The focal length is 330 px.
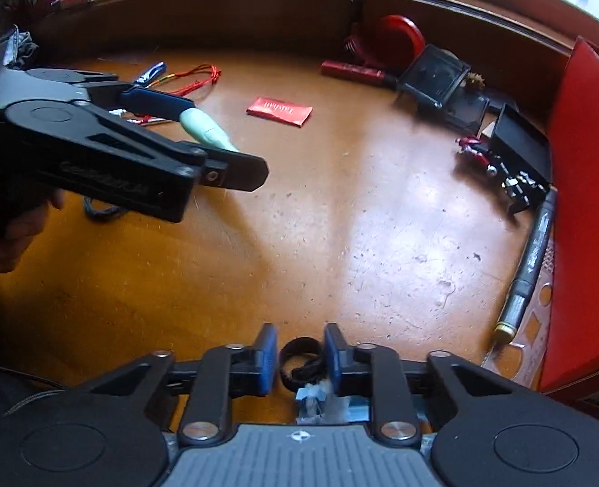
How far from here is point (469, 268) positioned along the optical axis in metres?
0.196

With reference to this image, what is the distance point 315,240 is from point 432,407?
0.469ft

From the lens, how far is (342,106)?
0.294m

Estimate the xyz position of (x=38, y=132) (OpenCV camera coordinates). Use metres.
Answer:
(-0.087, -0.038, 0.083)

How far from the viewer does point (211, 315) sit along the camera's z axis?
184mm

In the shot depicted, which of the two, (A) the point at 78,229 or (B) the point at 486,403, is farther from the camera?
(A) the point at 78,229

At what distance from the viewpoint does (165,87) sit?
330 millimetres

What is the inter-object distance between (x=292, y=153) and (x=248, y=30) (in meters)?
0.242

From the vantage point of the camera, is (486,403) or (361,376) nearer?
(486,403)

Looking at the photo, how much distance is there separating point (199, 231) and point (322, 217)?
0.082 m

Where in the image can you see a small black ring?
[297,349]

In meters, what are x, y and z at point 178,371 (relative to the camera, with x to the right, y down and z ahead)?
(-0.034, 0.035, 0.085)

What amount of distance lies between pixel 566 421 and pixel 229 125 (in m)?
0.295

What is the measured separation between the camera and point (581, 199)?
0.173 metres

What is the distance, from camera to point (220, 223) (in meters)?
0.219

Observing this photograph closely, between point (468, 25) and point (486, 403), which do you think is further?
point (468, 25)

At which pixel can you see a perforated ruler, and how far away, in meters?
(538, 298), 0.180 meters

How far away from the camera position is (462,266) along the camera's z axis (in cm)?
19.7

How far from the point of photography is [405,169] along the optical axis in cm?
24.6
